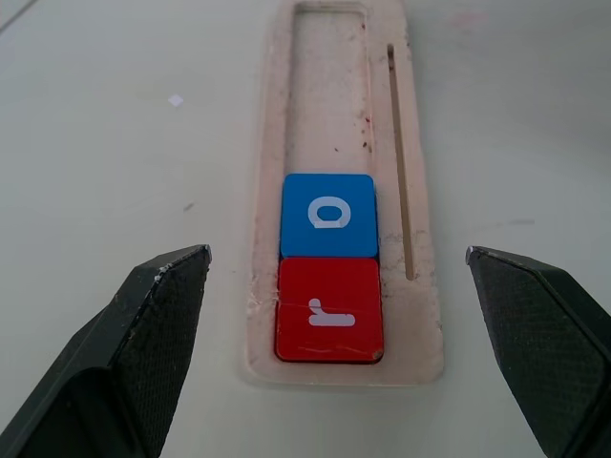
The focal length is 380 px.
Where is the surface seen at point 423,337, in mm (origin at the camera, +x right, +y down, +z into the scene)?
(35, 32, 112)

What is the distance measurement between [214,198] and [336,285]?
0.172 ft

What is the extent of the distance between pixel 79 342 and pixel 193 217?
0.236 feet

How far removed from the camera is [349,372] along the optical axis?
109 mm

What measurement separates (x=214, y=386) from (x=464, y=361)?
72mm

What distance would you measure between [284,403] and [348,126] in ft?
0.33

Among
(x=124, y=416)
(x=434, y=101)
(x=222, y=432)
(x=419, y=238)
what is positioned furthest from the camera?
(x=434, y=101)

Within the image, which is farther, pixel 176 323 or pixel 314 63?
pixel 314 63

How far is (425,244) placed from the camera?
0.408 ft

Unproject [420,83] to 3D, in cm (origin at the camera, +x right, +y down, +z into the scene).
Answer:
(4.7, -6.0, 15.2)

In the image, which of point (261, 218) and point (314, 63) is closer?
point (261, 218)

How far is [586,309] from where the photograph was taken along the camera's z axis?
6.5 cm

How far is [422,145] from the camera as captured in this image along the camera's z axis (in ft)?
0.46

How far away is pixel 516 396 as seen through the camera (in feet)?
0.26

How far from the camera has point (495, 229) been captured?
0.12m

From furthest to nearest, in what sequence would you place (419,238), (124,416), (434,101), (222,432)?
(434,101) > (419,238) > (222,432) > (124,416)

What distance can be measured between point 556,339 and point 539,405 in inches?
0.56

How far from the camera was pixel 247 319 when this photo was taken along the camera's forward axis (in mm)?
115

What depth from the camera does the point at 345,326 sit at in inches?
4.37

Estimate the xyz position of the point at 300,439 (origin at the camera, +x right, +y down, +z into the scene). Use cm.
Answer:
(-0.1, 5.7, 10.1)

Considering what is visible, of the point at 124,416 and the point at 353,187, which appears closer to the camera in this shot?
the point at 124,416

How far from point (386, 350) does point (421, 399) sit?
0.02m

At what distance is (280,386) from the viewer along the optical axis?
0.350 ft
